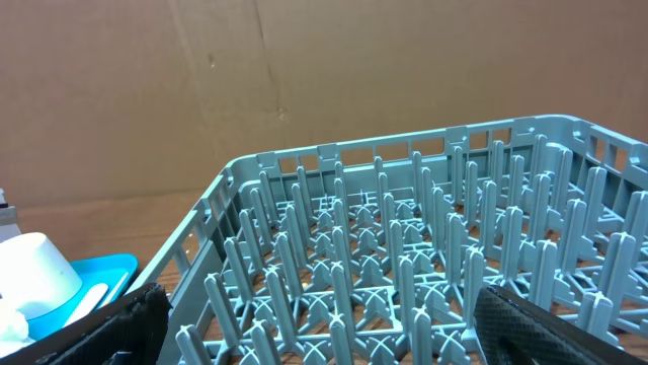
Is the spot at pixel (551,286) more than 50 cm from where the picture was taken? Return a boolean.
false

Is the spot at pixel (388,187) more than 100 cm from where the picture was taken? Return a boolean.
false

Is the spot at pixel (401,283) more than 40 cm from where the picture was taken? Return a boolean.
false

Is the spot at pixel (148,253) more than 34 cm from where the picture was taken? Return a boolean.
true

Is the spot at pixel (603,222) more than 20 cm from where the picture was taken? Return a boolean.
true

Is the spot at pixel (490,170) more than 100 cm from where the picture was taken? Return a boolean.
false

